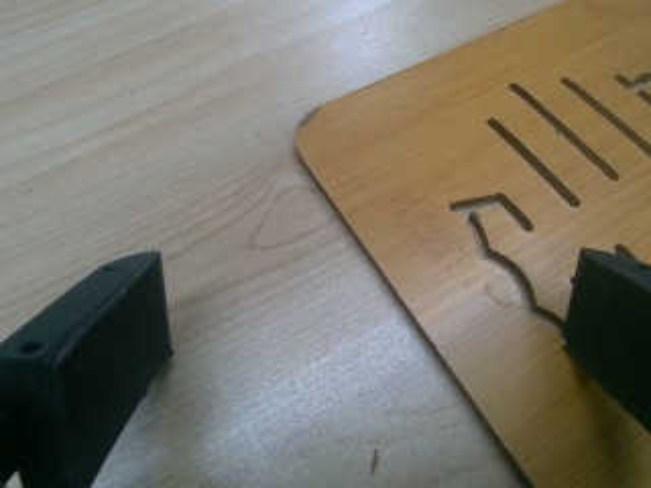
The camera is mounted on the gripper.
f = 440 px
**Question:** Tell which is farther away: the board at pixel <519, 204> or the spot at <125, 348>.
**Answer:** board at pixel <519, 204>

**Question:** Would you say the spot at <230, 43> lies more than 70 mm from where the camera is?
**Answer:** Yes.

**Question:** Compare the depth of the spot at <198, 184> and the spot at <352, 350>. Which is farther?
**Answer:** spot at <198, 184>

**Question:** Say how far the board at pixel <519, 204> is from the spot at <230, 43>. (Unit: mm) Leave out the unit.
**Answer:** 106

**Question:** Report the depth value at the spot at <19, 306>. (Unit: mm) Leave out the unit.
**Answer:** 105

**Question:** For this image, determine the depth of the spot at <21, 232>. (Unit: mm) Leave out the unit.
**Answer:** 115

**Question:** Please tell me the depth of the spot at <255, 123> as seen from the camera. (Unit: mm) Leave out the unit.
**Answer:** 132

